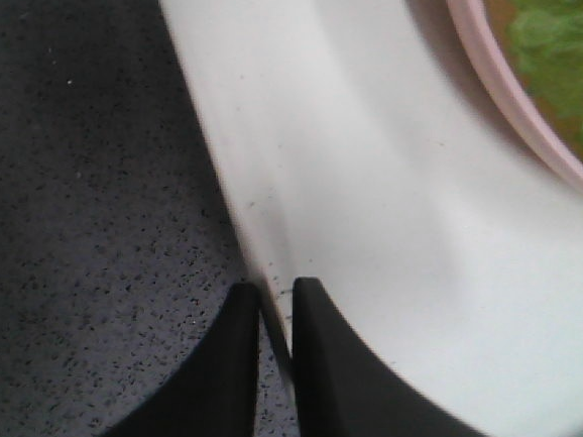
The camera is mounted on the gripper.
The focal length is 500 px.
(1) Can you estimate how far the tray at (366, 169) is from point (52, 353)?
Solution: 137 millimeters
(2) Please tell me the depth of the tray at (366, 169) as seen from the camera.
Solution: 145 millimeters
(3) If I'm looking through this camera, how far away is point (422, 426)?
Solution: 65 millimeters
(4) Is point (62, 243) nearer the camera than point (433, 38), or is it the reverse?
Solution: point (433, 38)
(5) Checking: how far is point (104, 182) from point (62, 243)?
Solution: 29 millimeters
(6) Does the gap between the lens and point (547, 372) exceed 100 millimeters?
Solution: yes
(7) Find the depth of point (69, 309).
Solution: 192 millimeters
